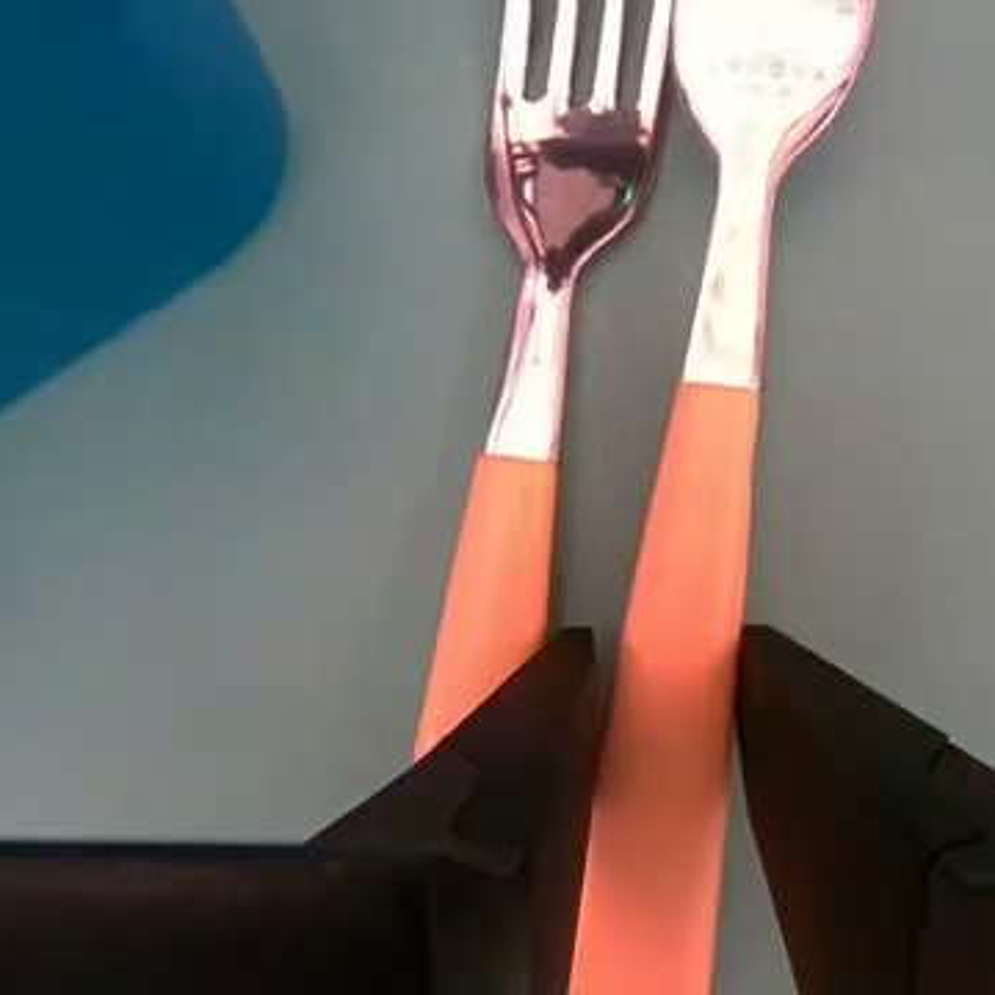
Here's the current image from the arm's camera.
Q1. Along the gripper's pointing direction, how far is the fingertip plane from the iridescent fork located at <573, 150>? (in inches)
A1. 1.2

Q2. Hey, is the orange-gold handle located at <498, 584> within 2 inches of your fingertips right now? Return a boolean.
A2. True

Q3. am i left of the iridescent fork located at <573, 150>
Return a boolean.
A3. False

